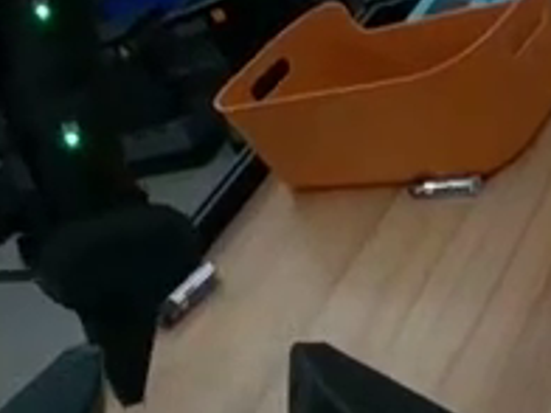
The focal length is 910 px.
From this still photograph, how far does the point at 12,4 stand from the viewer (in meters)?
0.389

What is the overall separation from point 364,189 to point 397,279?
0.114 m

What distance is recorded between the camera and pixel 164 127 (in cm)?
307.7

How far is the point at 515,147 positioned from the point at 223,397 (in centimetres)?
21.8

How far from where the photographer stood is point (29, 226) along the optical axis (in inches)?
15.65

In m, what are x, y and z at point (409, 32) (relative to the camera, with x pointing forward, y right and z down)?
(0.657, 0.088, -0.119)

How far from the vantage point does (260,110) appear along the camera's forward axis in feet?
1.955

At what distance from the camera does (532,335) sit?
421 millimetres

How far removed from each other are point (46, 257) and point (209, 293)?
0.235 metres

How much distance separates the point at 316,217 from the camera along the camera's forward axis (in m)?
0.602

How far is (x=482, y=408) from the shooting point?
1.301 ft

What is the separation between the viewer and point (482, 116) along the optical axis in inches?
20.78

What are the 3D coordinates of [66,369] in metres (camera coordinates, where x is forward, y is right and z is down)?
(0.097, -0.023, 0.018)

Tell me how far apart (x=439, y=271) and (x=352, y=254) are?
6.6cm

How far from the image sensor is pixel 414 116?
536 mm

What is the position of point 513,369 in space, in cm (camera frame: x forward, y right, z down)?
(40.9, 9.8, 7.0)

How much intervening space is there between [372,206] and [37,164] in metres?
0.248
